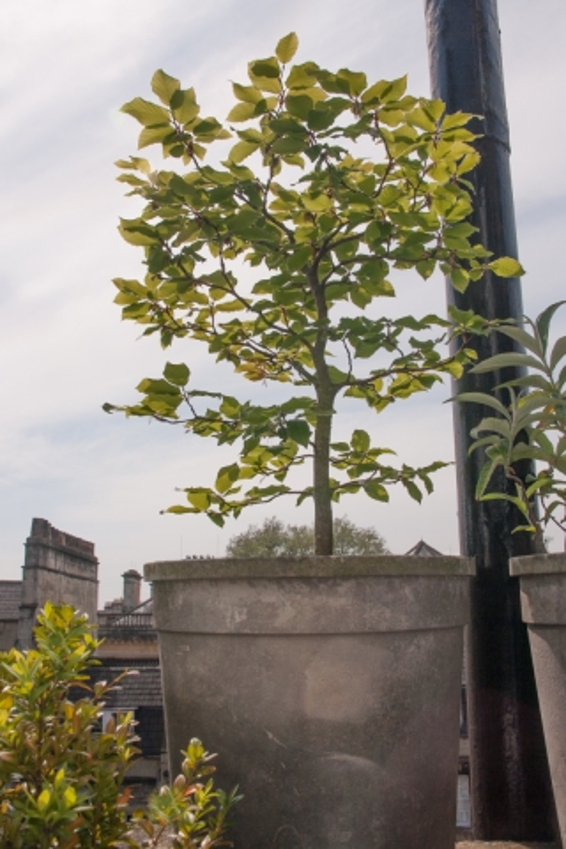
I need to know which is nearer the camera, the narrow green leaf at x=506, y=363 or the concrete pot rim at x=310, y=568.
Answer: The nearer to the camera, of the narrow green leaf at x=506, y=363 and the concrete pot rim at x=310, y=568, is the concrete pot rim.
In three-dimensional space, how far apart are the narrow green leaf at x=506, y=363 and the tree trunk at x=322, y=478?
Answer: The Euclidean distance from the narrow green leaf at x=506, y=363 to the tree trunk at x=322, y=478 measures 1.1 ft.
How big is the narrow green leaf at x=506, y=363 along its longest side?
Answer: The physical length of the narrow green leaf at x=506, y=363 comes to roughly 0.3 ft.
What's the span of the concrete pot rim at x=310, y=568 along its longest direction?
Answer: Lengthwise, the concrete pot rim at x=310, y=568 comes in at around 1.3 ft.
